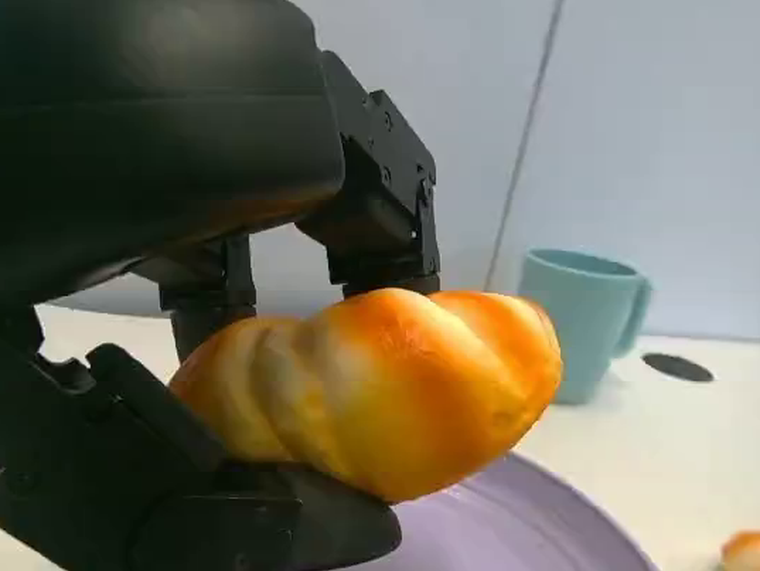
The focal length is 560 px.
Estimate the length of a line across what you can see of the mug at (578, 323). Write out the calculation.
Real size ≈ 11.1 cm
Edge pixels: (564, 405), (591, 254)
Size in pixels = sqrt((591 - 564)^2 + (405 - 254)^2) = 153 px
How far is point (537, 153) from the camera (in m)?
0.46
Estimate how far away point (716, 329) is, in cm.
57.4
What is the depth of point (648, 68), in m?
0.44
